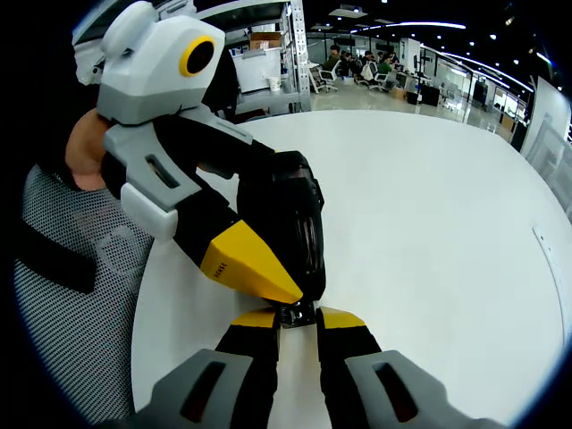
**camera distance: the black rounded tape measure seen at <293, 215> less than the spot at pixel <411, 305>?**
yes

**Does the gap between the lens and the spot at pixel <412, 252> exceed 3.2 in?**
yes

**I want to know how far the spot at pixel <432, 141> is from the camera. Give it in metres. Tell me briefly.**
Looking through the camera, the spot at pixel <432, 141> is about 0.286 m away.

